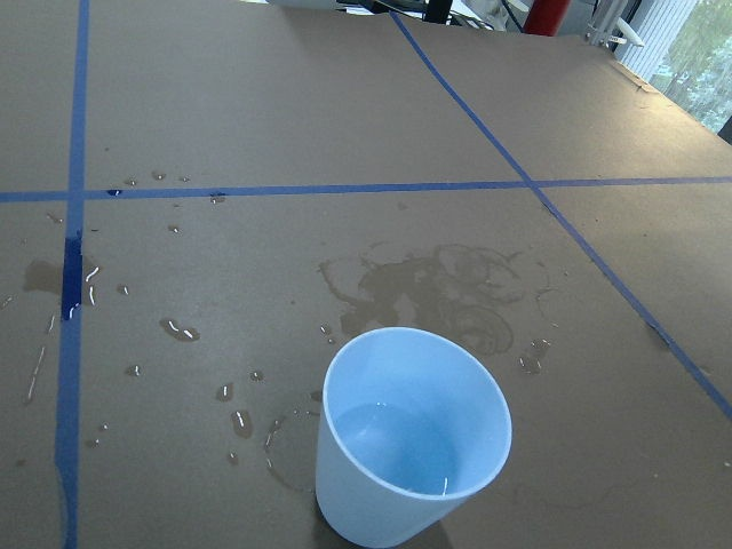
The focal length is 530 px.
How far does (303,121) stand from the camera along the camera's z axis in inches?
20.13

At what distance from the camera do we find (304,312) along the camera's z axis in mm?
341

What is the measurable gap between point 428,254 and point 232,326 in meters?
0.165

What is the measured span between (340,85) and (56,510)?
48.5 cm

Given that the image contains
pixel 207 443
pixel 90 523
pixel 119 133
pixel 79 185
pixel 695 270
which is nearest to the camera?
pixel 90 523

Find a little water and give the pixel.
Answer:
(395,455)

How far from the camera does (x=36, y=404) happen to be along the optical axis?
0.853 ft

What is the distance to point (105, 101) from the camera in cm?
46.0

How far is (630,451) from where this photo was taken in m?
0.322

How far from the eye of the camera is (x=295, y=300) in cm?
34.7

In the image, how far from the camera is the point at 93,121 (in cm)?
43.5

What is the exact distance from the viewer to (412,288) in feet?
1.246

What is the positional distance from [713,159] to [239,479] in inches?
27.71

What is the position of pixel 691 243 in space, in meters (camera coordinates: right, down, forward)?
(0.319, -0.029, 0.516)

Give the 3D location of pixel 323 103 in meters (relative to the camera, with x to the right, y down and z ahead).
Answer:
(-0.045, -0.175, 0.546)

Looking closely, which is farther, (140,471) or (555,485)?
(555,485)

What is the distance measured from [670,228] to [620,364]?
0.225 m

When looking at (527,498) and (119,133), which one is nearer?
(527,498)
